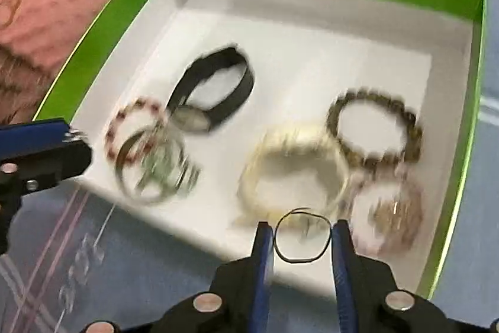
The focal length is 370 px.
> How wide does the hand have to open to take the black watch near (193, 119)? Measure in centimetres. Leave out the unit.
7.7
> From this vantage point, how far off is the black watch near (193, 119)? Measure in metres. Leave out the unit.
0.253
